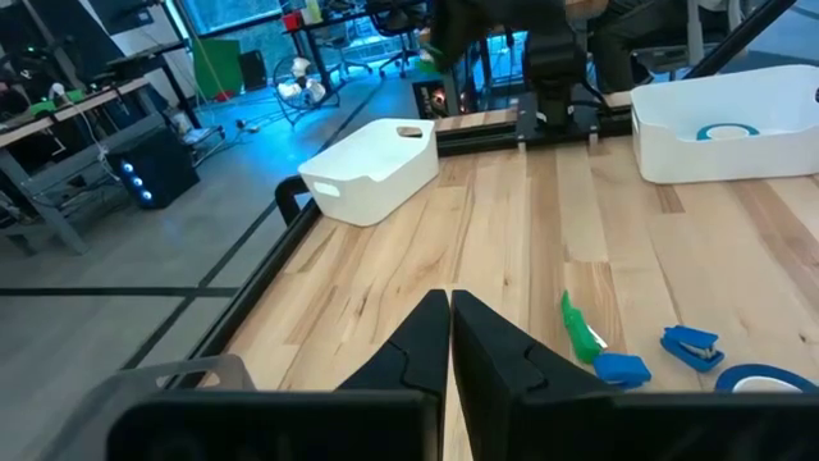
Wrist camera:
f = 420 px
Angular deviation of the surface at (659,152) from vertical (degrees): 6
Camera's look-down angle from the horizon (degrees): 33
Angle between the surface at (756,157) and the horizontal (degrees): 83
